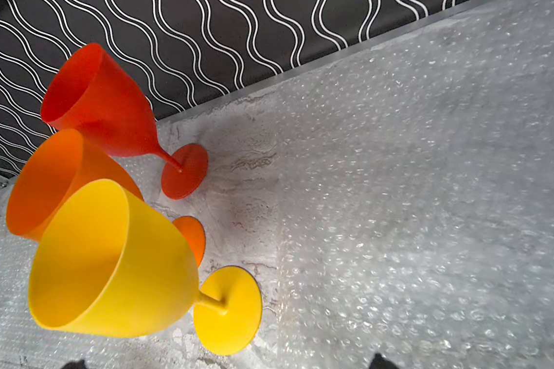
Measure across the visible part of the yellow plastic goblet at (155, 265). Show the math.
Physical size ≈ 18.0 cm
Edge pixels: (38, 248), (255, 281)
Size in pixels = √((255 − 38)² + (281 − 248)²) = 219 px
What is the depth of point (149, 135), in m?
0.339
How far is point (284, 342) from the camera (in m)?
0.270
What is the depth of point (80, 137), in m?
0.251
